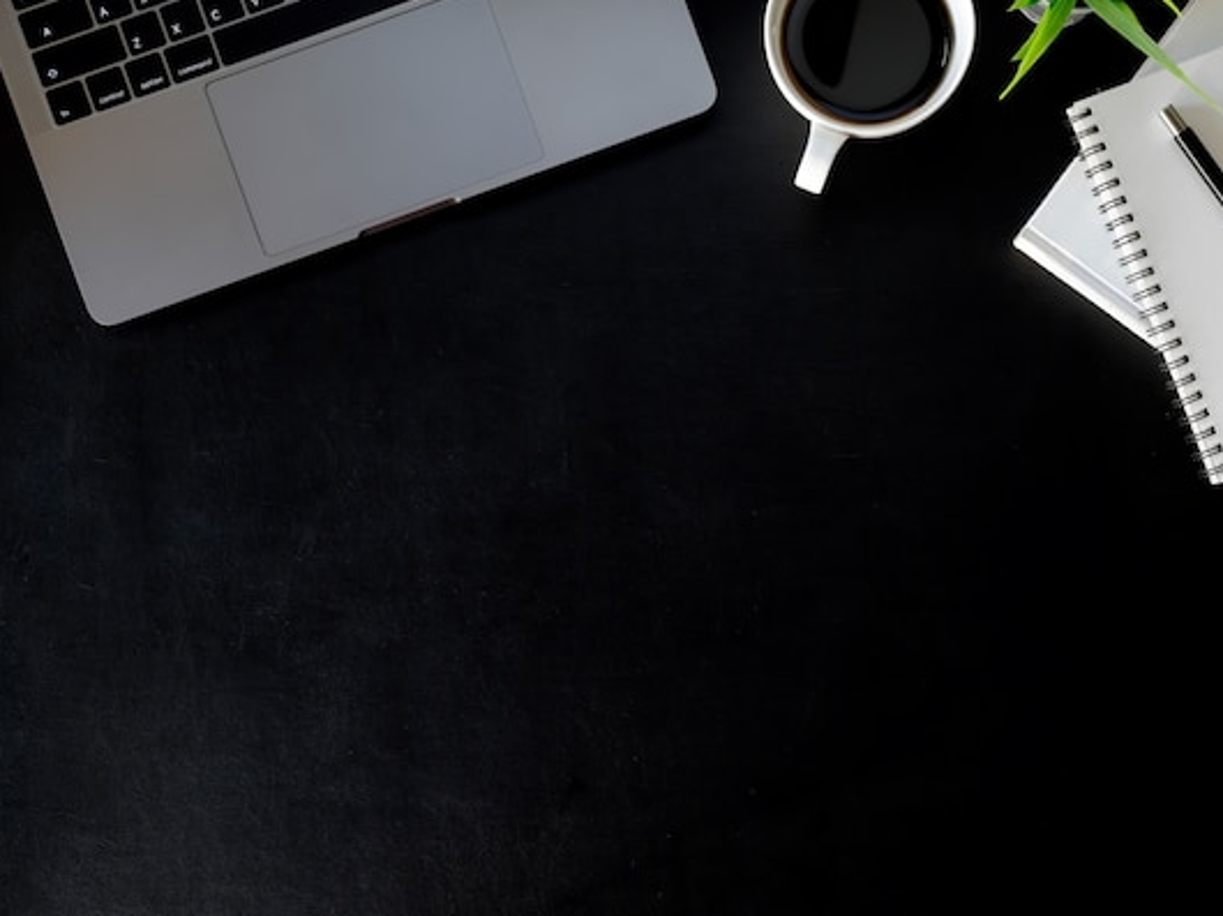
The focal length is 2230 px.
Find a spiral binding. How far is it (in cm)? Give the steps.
Location: (1148, 291)
Opposite edges: (1078, 107), (1217, 471)
Size in the image = √((1217 - 1078)² + (471 - 107)²) = 390 px
Actual size ≈ 16.9 cm
Distance = focal length × actual size / size in the image = 2230 × 16.9 / 390 = 96.6 cm
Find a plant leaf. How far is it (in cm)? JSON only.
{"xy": [1138, 38], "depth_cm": 90.6}
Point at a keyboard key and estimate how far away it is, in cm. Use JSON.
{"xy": [312, 14], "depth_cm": 101.3}
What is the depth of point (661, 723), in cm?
102.5
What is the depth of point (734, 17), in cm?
102.9
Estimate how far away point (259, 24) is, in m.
1.01
